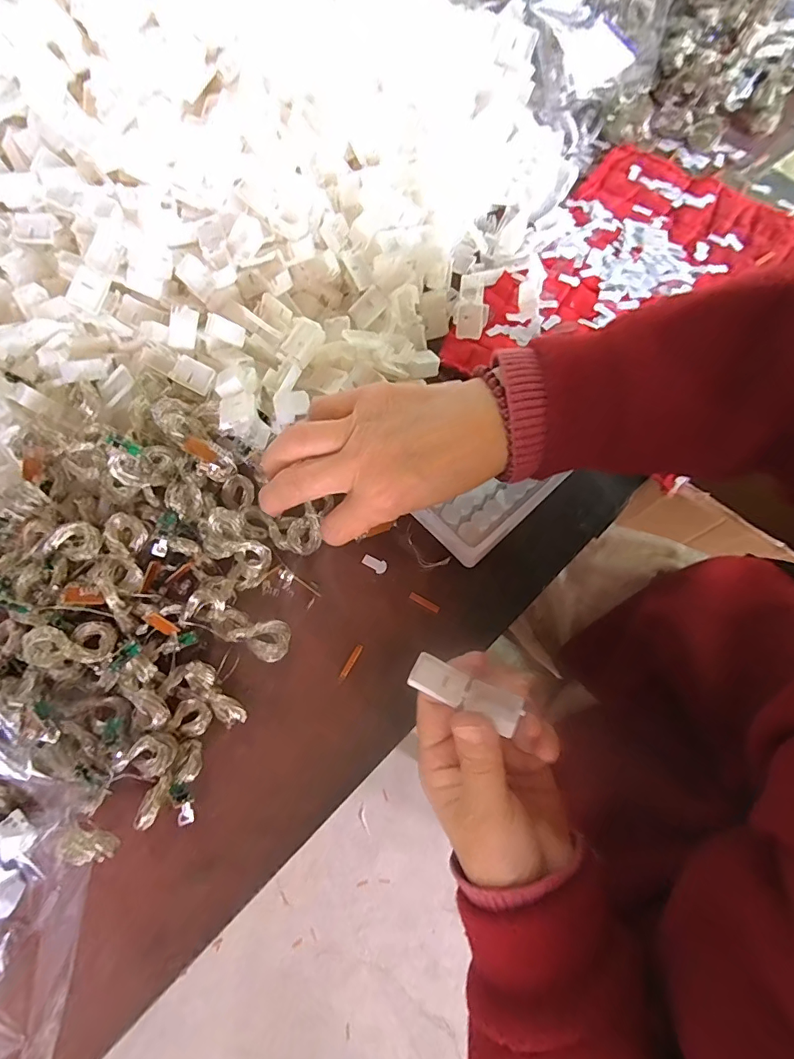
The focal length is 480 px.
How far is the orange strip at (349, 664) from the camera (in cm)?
31.3
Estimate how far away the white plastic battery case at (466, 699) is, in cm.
23.7
